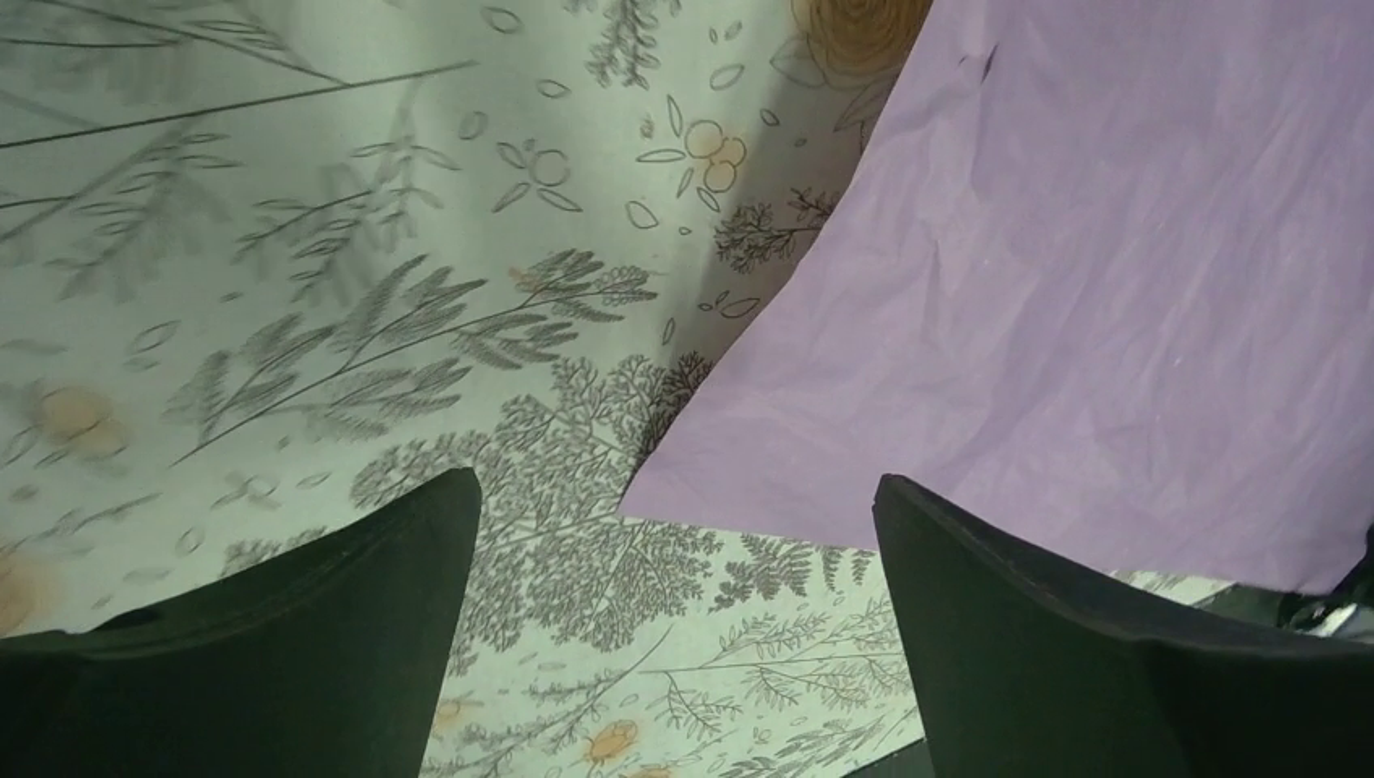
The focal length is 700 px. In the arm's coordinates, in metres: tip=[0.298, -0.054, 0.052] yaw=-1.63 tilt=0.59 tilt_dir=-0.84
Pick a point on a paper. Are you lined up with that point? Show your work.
Paper: at (1062, 336)
Where the gripper would land: (611, 399)
Offset right in the image ~ 0.168 m
Offset up in the image ~ -0.008 m (as if seen from straight overhead; perspective puts the point's pixel above the landing spot)
Image right, in the arm's axes = (cos(yaw), sin(yaw)) = (cos(-1.63), sin(-1.63)) = (-0.059, -0.998)
Image up, in the arm's axes = (-sin(yaw), cos(yaw)) = (0.998, -0.059)
Move = offset right * image right + offset up * image up = 0.168 * (-0.059, -0.998) + (-0.008) * (0.998, -0.059) = (-0.018, -0.167) m
Target = tip + move = (0.298, -0.054) + (-0.018, -0.167) = (0.280, -0.221) m
Length of the move = sqrt((-0.018)**2 + (-0.167)**2) = 0.168 m
Lined up (within 0.02 m)? 0.168 >= 0.02, so no
